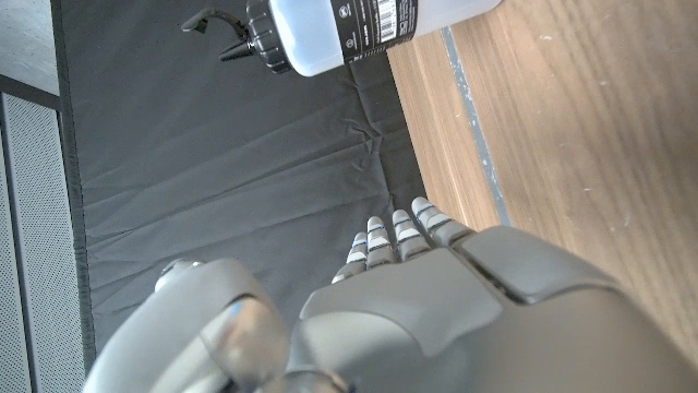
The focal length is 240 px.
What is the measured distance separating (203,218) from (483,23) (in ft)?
1.972

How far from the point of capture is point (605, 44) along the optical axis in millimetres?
111

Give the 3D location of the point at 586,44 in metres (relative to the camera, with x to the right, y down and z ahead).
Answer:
(0.119, -0.071, 0.119)

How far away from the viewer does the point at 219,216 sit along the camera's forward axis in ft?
1.846

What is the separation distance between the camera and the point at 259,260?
53.9 cm

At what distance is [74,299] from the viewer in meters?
0.623

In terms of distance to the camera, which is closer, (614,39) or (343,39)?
(614,39)

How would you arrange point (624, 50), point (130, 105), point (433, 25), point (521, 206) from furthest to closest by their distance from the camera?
point (130, 105), point (521, 206), point (433, 25), point (624, 50)

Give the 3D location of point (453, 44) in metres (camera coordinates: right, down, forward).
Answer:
(0.110, -0.147, 0.245)

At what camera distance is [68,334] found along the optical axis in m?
0.639

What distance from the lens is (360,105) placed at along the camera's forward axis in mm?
533

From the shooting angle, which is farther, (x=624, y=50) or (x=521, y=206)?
(x=521, y=206)

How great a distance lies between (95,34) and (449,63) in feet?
3.176

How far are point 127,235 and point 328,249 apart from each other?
506mm

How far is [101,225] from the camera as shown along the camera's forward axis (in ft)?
2.000

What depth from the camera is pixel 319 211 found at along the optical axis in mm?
526

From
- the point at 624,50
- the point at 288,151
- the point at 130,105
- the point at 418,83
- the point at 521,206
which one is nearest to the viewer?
the point at 624,50

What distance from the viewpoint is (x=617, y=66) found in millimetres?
108

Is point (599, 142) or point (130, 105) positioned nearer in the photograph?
point (599, 142)

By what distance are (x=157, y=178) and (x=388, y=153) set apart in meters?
0.562

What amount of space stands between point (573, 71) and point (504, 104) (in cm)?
6.2

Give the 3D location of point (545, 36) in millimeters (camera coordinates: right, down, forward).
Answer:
(116, -88, 140)

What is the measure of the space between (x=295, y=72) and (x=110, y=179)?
1.753ft
